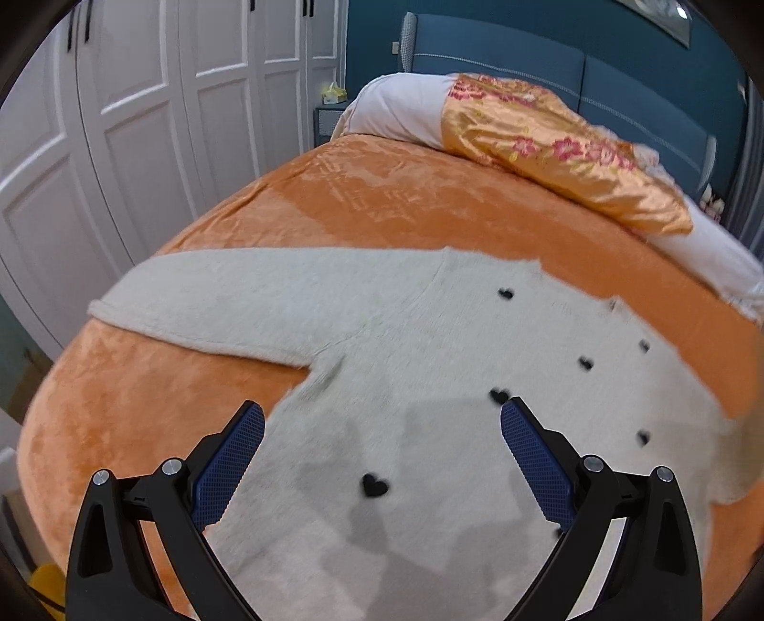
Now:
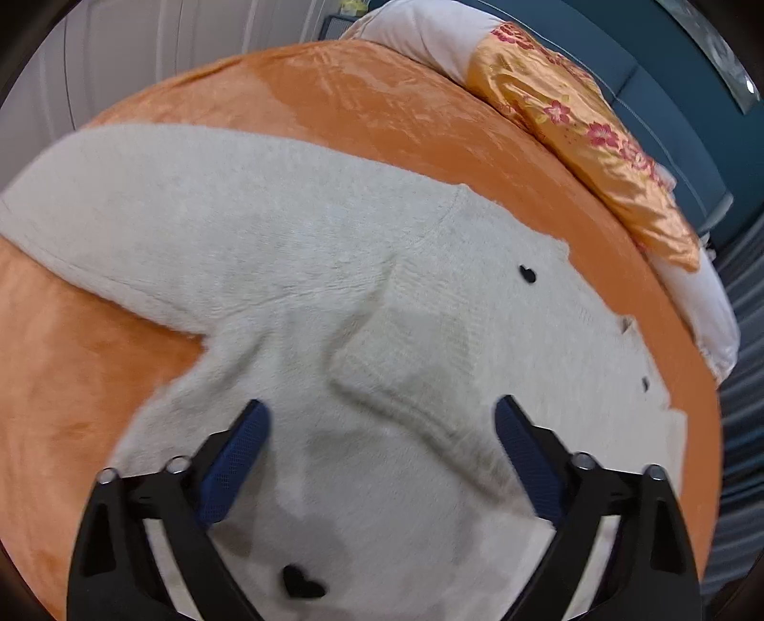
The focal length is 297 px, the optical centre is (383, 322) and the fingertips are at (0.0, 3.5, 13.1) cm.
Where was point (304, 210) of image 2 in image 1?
[349, 291]
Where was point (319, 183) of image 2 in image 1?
[353, 272]
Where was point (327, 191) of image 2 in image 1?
[359, 277]
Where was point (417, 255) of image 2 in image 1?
[423, 302]
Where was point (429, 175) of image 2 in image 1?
[423, 247]
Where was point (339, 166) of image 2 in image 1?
[363, 258]
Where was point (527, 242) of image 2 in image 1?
[504, 271]
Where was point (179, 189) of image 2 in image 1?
[267, 291]
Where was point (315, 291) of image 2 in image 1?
[365, 333]
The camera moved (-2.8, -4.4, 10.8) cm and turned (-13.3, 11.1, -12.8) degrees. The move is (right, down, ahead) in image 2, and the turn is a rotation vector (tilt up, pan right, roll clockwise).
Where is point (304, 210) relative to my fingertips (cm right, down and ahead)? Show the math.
In image 1: (349, 291)
Lens distortion: small
With the camera's turn undone = (349, 291) rotated by (13.3, -11.1, 12.8) degrees = (302, 201)
Shift in y = 201 - 210 = -9 px, too small to triangulate
Depth ≈ 16.4 cm
Right of the camera ≈ -4.7 cm
Down from the camera ≈ -6.7 cm
From the fingertips = (right, down, depth) - fingertips = (-4.7, -6.7, 16.4) - (0.0, 3.5, 13.1) = (-4.7, -10.2, 3.3) cm
Between the fingers? no
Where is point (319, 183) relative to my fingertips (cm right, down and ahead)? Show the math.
In image 1: (353, 272)
Lens distortion: small
With the camera's turn undone = (353, 272) rotated by (13.3, -11.1, 12.8) degrees = (310, 181)
Shift in x = 310 - 319 = -9 px, too small to triangulate
Depth ≈ 17.9 cm
Right of the camera ≈ -4.3 cm
Down from the camera ≈ -9.3 cm
From the fingertips = (right, down, depth) - fingertips = (-4.3, -9.3, 17.9) - (0.0, 3.5, 13.1) = (-4.3, -12.8, 4.8) cm
Between the fingers? no
